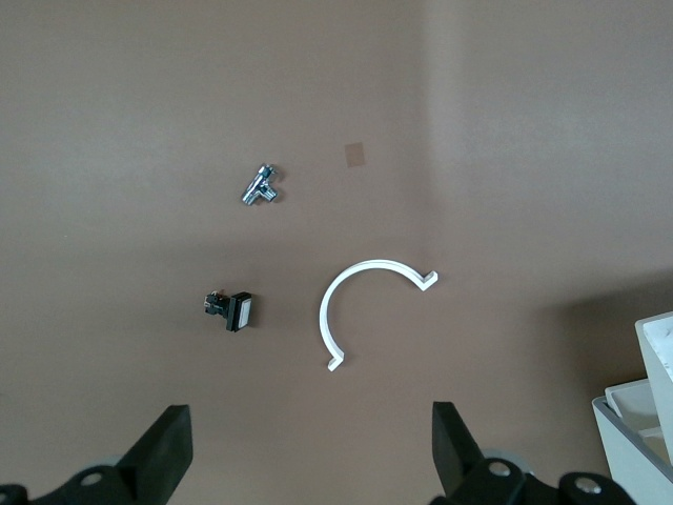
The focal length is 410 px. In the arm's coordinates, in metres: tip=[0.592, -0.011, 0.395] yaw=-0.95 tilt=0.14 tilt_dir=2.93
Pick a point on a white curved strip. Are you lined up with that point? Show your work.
White curved strip: pixel (424, 283)
Where the gripper would land: (363, 248)
Offset right in the image ≈ 0.081 m
Offset up in the image ≈ -0.046 m
Image right, in the arm's axes = (cos(yaw), sin(yaw)) = (cos(-0.95), sin(-0.95)) = (0.582, -0.813)
Image up, in the arm's axes = (-sin(yaw), cos(yaw)) = (0.813, 0.582)
Move = offset right × image right + offset up × image up = 0.081 × (0.582, -0.813) + (-0.046) × (0.813, 0.582) = (0.010, -0.093) m
Goal = tip + move = (0.592, -0.011) + (0.010, -0.093) = (0.602, -0.104) m
Length of the move = √(0.010² + (-0.093)²) = 0.094 m
Lined up (within 0.02 m)? 0.094 ≥ 0.02, so no
